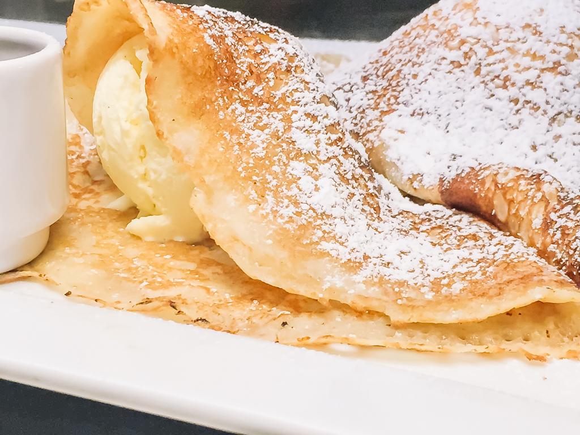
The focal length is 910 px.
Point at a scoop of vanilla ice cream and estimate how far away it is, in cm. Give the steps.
Pixel: (140, 150)
Endpoints: (110, 58), (169, 239)
Size in the image = sqrt((169 - 110)^2 + (239 - 58)^2) = 190 px
Physical size: about 5.3 cm
Distance = focal length * physical size / size in the image = 910 * 5.3 / 190 = 25.4 cm
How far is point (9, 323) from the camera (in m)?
0.199
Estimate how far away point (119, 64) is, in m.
0.255
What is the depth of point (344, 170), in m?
0.248
